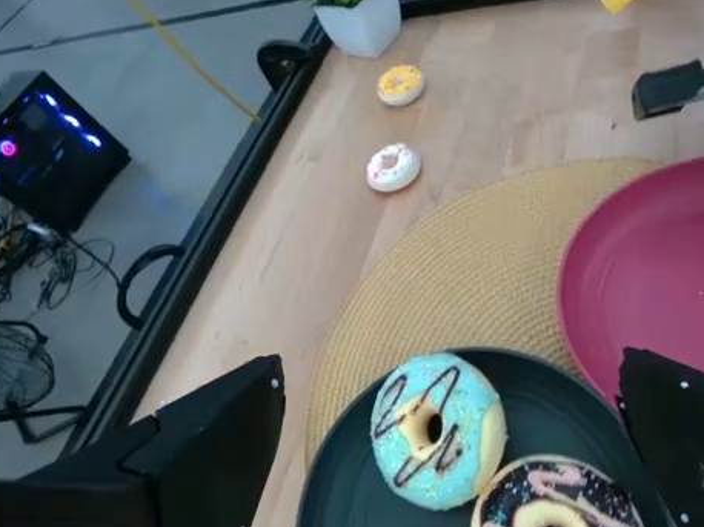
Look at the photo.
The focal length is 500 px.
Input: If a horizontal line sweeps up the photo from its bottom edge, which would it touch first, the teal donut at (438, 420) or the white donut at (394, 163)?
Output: the teal donut
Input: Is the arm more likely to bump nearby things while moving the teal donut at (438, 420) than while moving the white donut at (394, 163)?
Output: yes
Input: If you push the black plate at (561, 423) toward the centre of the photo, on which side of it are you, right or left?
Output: right
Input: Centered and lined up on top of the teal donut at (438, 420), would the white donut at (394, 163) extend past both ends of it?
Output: no
